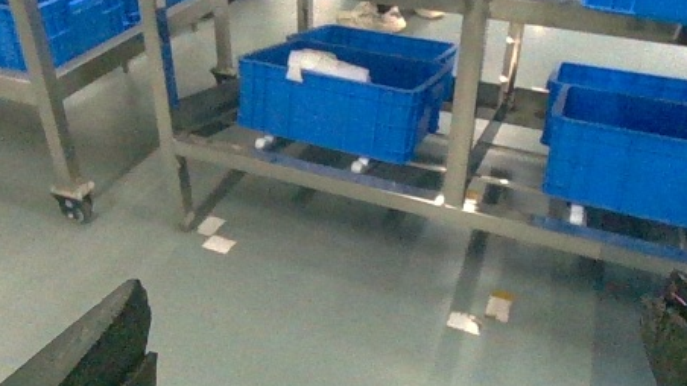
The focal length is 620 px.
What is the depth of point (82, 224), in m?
1.55
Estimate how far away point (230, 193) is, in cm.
167.8
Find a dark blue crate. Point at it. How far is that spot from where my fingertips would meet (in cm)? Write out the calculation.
Where the fingertips would meet: pixel (407, 288), depth ≈ 10.0 cm
Dark blue crate: pixel (376, 119), depth ≈ 129.7 cm
Ahead = object depth - fingertip depth = 129.7 - 10.0 = 119.7 cm
Right of the fingertips ≈ 3.7 cm
Down from the fingertips ≈ -8.8 cm
Total distance = √(ahead² + right² + down²) = √(119.7² + 3.7² + (-8.8)²) = 120.1 cm
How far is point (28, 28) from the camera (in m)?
1.28
